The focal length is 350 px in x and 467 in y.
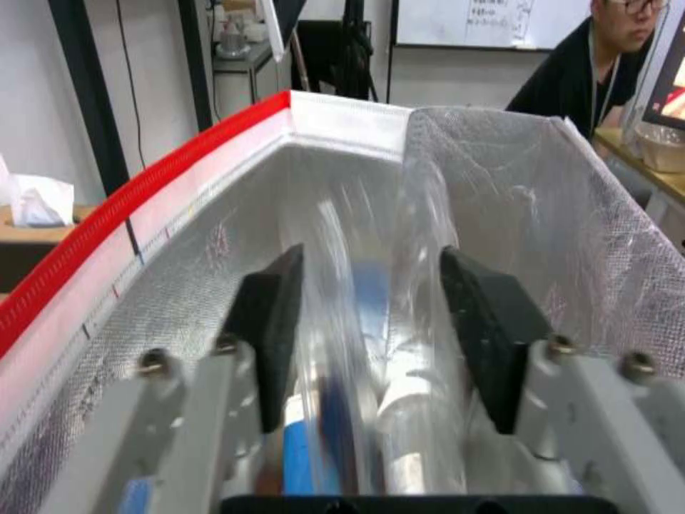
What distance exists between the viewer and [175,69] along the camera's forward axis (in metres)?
1.08

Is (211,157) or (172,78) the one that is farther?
(172,78)

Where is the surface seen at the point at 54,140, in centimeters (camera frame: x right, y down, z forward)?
(-59.1, -18.1, 70.3)

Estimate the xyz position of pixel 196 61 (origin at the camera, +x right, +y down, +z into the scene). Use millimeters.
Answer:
(-488, -492, 1142)

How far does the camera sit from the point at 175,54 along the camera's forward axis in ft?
3.54

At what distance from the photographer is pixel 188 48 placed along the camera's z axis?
1122 mm

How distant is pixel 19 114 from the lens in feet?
2.08

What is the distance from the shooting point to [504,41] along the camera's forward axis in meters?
2.24

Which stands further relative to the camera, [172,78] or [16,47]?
[172,78]

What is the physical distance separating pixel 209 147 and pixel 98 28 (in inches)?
32.83

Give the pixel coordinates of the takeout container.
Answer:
[357,343]

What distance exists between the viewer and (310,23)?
2325 millimetres

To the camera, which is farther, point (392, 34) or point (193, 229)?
point (392, 34)

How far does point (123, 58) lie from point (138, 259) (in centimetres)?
91.9

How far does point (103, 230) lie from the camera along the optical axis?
14.8cm

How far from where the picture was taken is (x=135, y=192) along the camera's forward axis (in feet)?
0.53

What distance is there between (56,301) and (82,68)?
2.376 feet

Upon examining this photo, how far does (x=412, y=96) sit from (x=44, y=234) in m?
2.47
